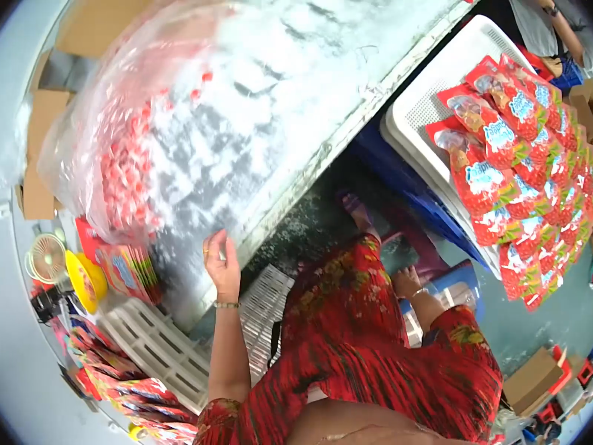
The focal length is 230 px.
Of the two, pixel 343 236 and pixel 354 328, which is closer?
pixel 354 328

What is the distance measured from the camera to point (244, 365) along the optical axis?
32.4cm

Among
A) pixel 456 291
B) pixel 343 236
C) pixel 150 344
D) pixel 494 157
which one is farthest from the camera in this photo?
pixel 343 236

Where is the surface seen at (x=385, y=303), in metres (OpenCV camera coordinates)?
(0.197, 0.180, 0.461)

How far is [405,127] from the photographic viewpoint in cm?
36.5

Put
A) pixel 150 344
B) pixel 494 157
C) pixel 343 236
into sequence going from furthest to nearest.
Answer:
1. pixel 343 236
2. pixel 150 344
3. pixel 494 157

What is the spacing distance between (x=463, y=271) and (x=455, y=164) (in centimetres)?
33.1

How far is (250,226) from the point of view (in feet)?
1.348

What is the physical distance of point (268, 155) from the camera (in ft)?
1.235

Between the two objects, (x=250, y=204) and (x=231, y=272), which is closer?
(x=231, y=272)

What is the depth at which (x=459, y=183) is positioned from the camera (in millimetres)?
347

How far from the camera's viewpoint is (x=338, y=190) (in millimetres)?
968

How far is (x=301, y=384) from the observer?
19.8 cm

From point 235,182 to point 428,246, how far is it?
644 mm

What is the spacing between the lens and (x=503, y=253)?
34.2 cm

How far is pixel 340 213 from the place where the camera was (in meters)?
0.994

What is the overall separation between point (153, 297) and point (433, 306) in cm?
60.8

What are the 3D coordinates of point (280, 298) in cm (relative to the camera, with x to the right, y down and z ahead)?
(-7.0, 32.5, 93.9)

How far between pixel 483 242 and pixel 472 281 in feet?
0.836

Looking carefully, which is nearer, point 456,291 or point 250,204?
point 250,204

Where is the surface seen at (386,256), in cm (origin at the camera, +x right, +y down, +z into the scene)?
(42.0, 15.9, 100.4)

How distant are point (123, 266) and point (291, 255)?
795 millimetres

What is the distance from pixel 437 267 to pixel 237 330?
592 millimetres
